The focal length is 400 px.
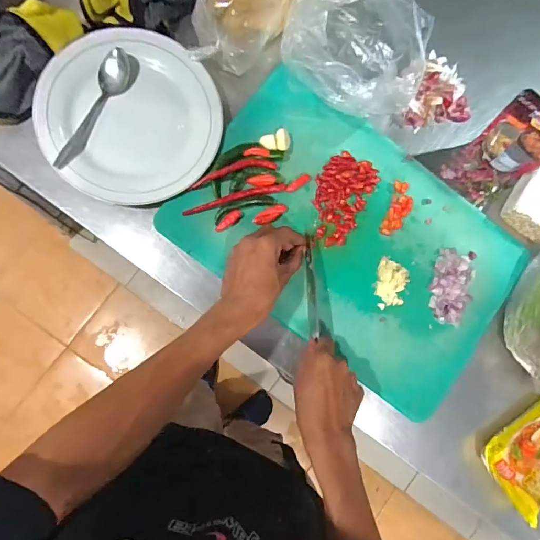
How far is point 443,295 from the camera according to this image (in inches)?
20.86

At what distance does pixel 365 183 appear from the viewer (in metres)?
0.555

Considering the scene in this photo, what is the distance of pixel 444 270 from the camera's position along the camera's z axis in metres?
0.535

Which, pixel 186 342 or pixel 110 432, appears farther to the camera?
pixel 186 342

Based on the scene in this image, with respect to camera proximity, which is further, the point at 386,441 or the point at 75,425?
the point at 386,441

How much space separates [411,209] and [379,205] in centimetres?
4.4

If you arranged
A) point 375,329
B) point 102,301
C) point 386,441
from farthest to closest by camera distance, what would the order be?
1. point 102,301
2. point 386,441
3. point 375,329

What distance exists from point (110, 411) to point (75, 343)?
3.769ft

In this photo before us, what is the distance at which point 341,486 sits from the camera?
14.60 inches

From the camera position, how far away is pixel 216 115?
0.558m

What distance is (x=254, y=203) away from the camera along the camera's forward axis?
54.2 cm

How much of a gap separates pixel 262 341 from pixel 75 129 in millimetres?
357

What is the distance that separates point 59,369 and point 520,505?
4.411 ft

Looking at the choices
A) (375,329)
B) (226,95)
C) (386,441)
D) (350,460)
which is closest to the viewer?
(350,460)

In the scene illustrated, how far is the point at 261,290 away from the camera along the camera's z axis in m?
0.456

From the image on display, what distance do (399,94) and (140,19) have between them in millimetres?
339

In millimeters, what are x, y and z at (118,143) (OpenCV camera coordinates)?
(-193, -157, 554)

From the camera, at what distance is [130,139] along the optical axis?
1.828ft

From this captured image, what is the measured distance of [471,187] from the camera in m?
0.585

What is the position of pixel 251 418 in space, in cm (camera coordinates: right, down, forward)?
(-5.5, 46.6, 119.6)

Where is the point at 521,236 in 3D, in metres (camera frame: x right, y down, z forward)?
(0.364, -0.046, 0.569)

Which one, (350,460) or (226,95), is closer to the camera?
(350,460)

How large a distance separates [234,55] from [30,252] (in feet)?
3.631
